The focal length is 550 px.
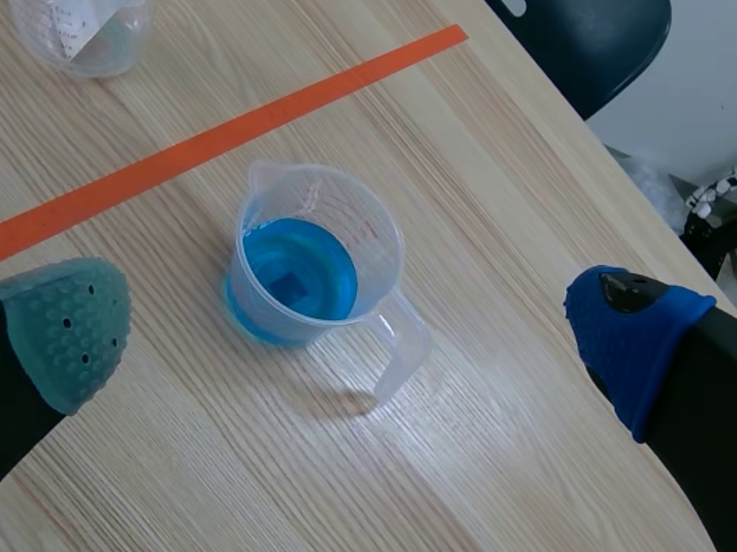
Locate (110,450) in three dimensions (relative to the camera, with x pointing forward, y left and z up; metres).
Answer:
(0.295, 0.137, -0.093)

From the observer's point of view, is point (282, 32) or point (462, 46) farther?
point (462, 46)

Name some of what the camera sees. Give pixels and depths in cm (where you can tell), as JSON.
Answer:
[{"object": "blue cup", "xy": [311, 266], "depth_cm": 35.9}, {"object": "clear cup", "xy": [79, 11]}]

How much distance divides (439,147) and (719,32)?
1208 mm

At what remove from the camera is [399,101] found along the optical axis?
1.536ft

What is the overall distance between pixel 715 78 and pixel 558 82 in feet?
3.30

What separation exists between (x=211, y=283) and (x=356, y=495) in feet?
0.53

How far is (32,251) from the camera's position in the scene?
0.31 meters

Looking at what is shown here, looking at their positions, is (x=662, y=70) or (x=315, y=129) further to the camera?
(x=662, y=70)

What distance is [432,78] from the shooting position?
0.50 meters

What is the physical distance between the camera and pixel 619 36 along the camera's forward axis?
2.041 feet

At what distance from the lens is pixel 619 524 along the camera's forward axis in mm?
405

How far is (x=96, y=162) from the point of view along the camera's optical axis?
0.35 metres

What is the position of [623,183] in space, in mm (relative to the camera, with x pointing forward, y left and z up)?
(559, -271, 98)

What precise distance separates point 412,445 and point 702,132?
1.64 m

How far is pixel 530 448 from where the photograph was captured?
0.40 m

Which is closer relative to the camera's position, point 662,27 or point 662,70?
point 662,27

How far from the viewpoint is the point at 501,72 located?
540 millimetres
